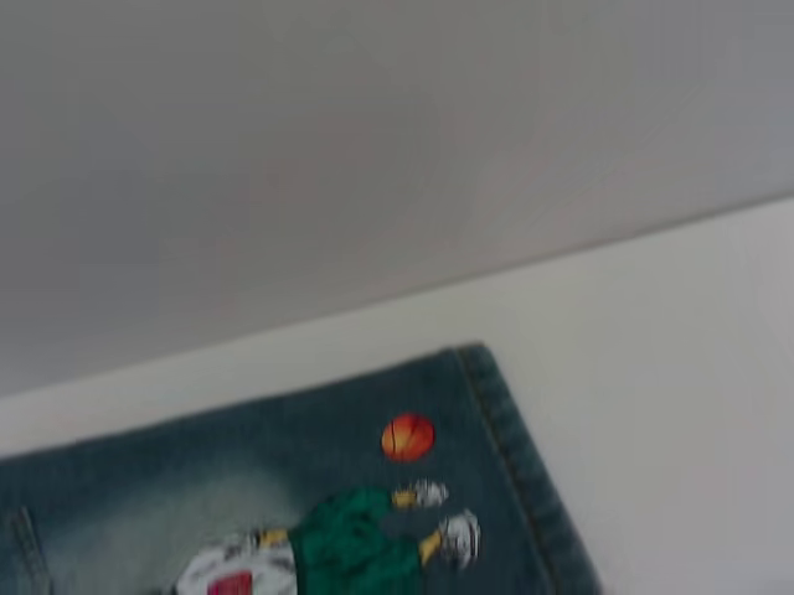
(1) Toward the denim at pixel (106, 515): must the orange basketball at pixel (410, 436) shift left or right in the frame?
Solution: Left
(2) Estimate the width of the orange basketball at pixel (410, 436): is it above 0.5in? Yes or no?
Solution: Yes
